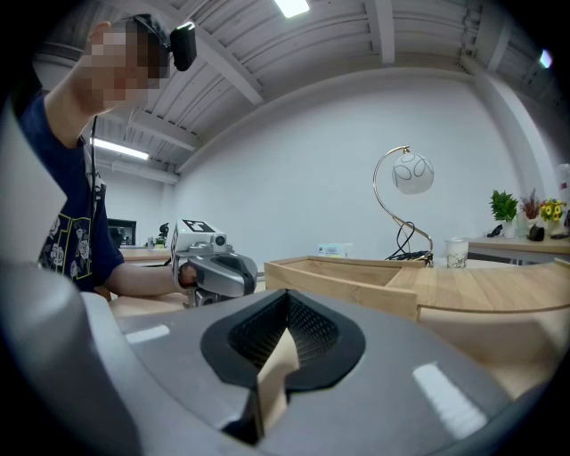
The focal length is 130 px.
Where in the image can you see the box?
[343, 272]

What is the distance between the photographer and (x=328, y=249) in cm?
50.4

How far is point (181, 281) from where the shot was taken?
6.41 inches

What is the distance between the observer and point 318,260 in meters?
0.277

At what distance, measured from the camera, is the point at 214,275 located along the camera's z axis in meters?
0.134

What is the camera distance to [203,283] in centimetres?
14.2
